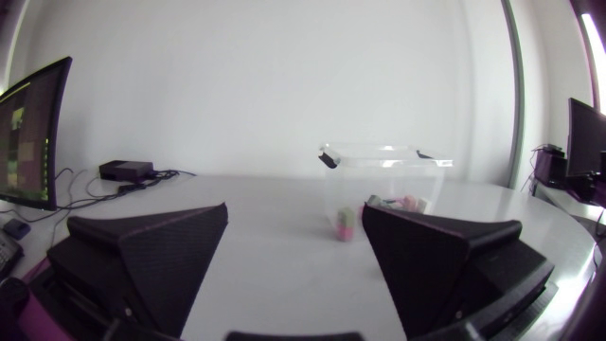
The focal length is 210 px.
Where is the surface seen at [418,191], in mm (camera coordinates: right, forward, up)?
(258, 390, -78)

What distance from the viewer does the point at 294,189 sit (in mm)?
693

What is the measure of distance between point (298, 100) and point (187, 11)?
0.61 m

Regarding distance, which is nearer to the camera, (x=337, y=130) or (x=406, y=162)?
(x=406, y=162)

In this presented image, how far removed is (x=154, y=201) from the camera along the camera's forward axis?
523mm

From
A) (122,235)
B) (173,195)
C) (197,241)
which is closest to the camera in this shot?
(122,235)

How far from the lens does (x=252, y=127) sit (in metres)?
0.78

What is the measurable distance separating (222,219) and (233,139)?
719mm

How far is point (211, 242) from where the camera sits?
83 millimetres

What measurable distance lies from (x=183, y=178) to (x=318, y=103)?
58.5 cm

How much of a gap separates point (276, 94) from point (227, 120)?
20.8cm

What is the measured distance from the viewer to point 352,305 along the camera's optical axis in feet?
0.78

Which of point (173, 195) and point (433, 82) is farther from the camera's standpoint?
point (433, 82)

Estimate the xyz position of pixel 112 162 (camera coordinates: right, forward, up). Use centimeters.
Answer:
(-79.1, 68.6, -3.5)

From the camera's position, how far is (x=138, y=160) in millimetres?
776

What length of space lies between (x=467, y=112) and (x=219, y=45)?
117.6cm

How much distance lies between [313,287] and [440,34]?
43.74 inches

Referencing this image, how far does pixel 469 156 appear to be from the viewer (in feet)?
2.80

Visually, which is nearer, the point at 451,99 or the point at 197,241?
the point at 197,241

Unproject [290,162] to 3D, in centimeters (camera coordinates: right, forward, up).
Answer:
(-1.5, 81.1, -3.0)

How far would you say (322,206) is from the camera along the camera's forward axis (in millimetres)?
574

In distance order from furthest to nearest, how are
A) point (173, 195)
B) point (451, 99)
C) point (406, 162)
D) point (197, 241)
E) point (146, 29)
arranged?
point (451, 99)
point (146, 29)
point (173, 195)
point (406, 162)
point (197, 241)

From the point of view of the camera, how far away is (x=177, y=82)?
2.384 ft
